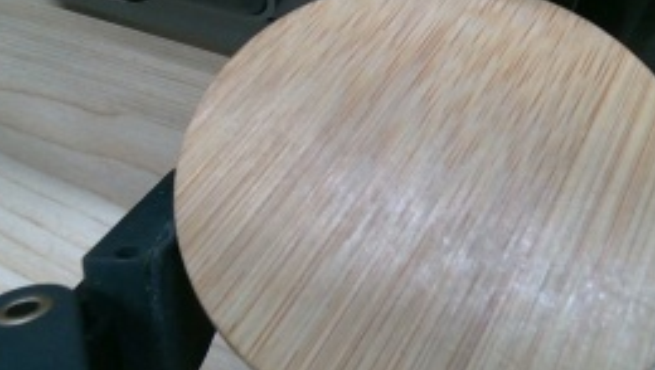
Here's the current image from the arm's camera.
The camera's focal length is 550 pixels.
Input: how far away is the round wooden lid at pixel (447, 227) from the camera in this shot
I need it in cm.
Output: approximately 5.7 cm
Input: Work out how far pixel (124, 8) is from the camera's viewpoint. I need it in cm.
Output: approximately 19.3 cm
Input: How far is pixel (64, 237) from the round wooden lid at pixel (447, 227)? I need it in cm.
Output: approximately 14.4 cm
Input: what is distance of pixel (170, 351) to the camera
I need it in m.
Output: approximately 0.072 m
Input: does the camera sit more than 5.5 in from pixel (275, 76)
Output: no
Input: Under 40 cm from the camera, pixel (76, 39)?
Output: yes
